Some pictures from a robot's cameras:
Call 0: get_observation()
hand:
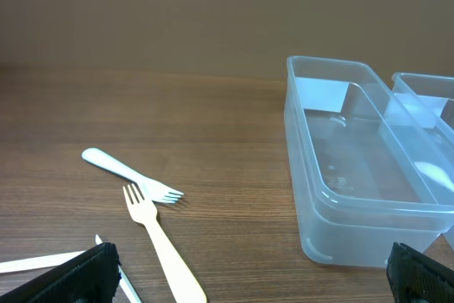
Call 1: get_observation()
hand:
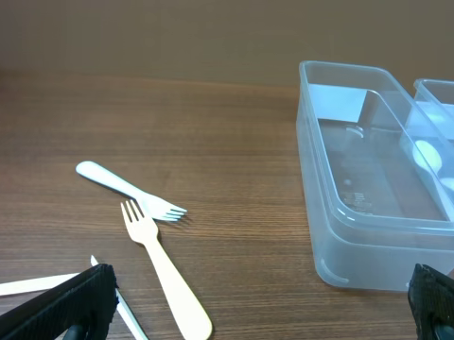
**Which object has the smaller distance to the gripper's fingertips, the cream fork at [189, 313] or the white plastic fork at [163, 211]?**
cream fork

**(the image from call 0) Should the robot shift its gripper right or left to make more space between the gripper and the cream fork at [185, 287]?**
right

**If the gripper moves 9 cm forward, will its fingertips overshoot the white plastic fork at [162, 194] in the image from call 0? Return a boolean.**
False

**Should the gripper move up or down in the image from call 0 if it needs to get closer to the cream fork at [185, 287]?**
down

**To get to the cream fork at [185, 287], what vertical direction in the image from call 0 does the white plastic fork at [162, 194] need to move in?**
down

